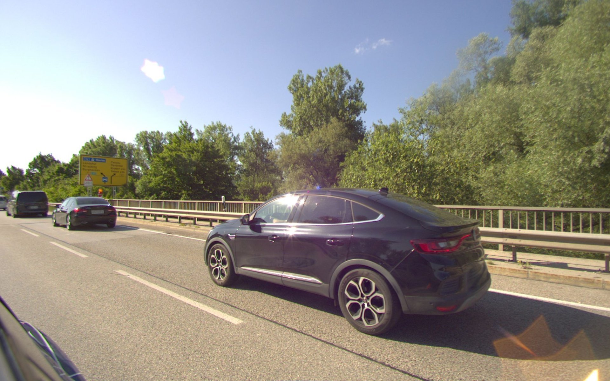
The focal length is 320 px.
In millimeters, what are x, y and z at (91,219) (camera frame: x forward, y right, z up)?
(13166, -8694, -1198)

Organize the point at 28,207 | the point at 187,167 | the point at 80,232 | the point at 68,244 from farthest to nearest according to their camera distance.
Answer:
the point at 187,167
the point at 28,207
the point at 80,232
the point at 68,244

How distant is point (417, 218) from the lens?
10.1 ft

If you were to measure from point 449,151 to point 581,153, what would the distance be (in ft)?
10.7

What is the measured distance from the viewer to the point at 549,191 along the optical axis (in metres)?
9.66

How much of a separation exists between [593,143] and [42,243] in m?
16.6

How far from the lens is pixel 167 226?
47.3ft

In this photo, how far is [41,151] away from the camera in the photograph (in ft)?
189

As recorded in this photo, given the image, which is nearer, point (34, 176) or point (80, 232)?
point (80, 232)

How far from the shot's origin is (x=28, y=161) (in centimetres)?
5658

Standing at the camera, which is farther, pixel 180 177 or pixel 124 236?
pixel 180 177

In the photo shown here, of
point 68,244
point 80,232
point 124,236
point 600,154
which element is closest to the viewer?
point 600,154

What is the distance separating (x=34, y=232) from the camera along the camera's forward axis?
12.9 meters

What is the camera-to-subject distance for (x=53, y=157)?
5808cm

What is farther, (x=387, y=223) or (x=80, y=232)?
(x=80, y=232)

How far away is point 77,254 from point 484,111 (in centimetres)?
1599

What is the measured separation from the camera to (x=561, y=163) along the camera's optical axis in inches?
409

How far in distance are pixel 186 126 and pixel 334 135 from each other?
16.1 m

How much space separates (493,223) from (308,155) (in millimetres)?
35839

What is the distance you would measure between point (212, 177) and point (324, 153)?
16883mm

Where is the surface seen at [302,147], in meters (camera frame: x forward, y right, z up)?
(37.70, 0.24, 4.82)

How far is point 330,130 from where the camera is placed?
121 feet

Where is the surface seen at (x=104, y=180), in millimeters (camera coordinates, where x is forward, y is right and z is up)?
(29198, -18054, 812)
